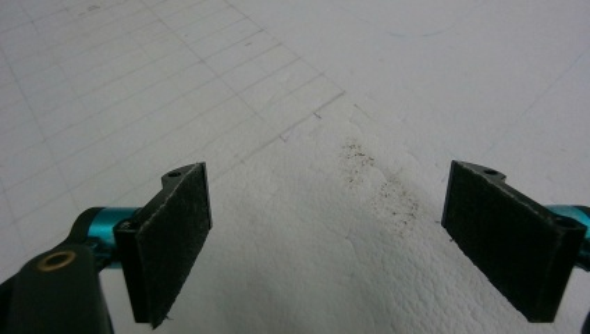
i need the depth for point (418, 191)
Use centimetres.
About 14.0 cm

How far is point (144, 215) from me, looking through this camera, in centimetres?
About 6.9 cm

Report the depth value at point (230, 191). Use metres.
About 0.141 m

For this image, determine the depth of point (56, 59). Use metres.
About 0.195 m

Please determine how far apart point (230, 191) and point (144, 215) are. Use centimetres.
About 7.3 cm

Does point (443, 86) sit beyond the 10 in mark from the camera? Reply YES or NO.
NO

